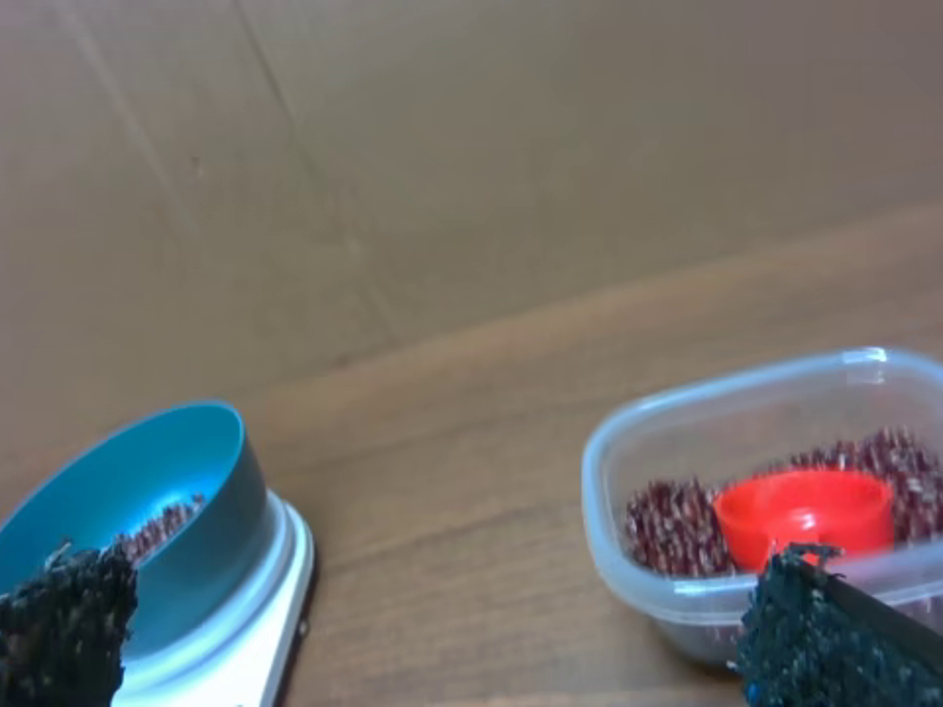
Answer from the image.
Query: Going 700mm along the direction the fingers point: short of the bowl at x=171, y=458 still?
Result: No
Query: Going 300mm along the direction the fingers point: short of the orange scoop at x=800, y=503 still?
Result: No
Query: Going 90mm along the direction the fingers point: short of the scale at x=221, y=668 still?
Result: Yes
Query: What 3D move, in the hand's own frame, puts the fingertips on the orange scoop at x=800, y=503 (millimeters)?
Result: Right 146mm, down 97mm, forward 144mm
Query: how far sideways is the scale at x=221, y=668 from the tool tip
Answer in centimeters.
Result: Left 12.3cm
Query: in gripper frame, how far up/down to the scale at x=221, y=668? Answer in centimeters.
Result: Down 22.4cm
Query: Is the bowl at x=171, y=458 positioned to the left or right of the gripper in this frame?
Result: Left
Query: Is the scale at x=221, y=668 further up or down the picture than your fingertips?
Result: Down
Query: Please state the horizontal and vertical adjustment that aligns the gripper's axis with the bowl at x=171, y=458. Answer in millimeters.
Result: Left 196mm, down 182mm
